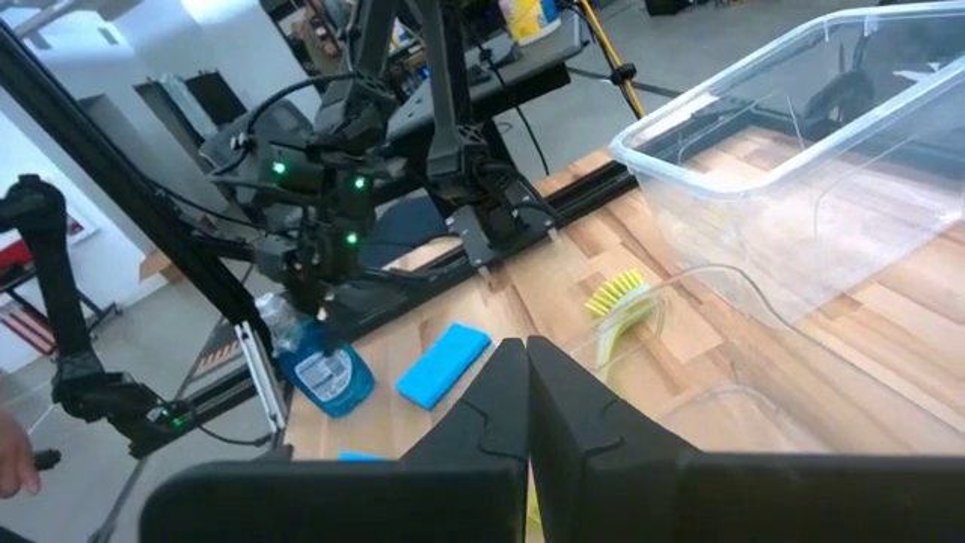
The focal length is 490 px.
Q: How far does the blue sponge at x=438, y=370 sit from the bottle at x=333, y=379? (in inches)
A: 4.7
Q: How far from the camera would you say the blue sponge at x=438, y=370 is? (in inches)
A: 20.9
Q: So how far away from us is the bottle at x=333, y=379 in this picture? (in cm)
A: 54.8
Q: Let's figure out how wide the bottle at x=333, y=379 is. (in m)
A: 0.063
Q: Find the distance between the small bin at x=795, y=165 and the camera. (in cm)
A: 30.3
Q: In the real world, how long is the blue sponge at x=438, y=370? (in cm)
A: 10.3
